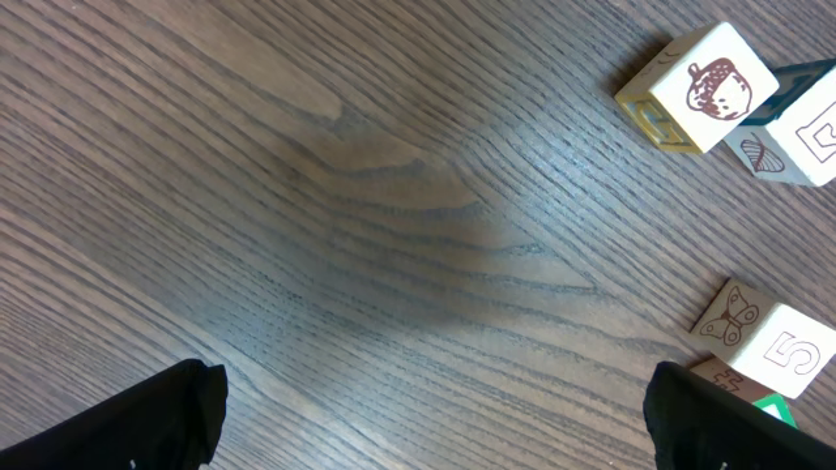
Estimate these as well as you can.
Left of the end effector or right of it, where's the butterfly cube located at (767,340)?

Should be right.

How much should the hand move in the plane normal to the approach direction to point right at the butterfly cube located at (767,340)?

Shift 13.2 cm to the right and 3.3 cm down.

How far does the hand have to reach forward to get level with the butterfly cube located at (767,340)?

I'd say 5.5 cm.

